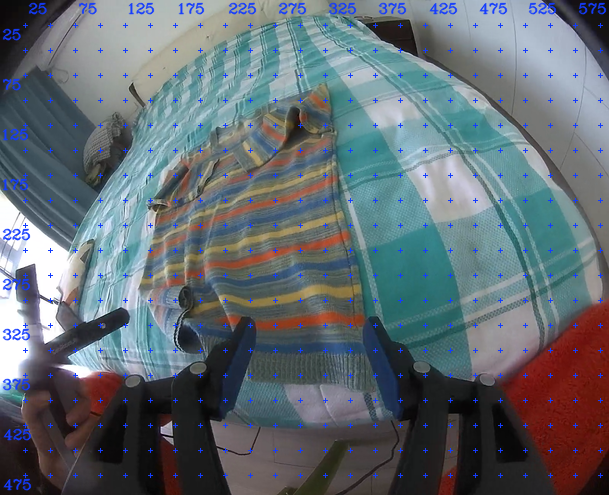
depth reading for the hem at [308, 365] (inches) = 7.8
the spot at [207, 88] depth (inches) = 38.5
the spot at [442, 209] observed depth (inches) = 7.8
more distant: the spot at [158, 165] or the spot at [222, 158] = spot at [158, 165]
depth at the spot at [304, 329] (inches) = 8.1
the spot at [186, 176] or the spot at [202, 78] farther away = spot at [202, 78]
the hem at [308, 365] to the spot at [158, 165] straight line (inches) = 29.0
